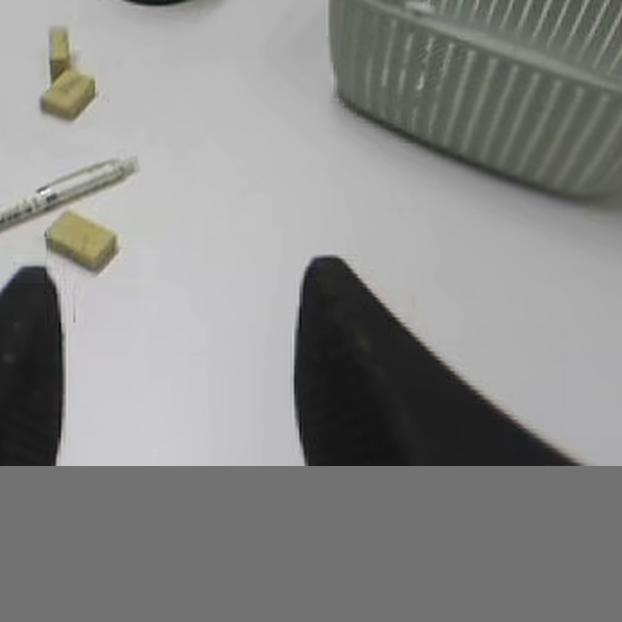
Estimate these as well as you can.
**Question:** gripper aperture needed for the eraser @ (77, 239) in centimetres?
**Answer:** 2.2 cm

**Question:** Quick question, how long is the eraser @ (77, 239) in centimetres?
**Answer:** 3.5 cm

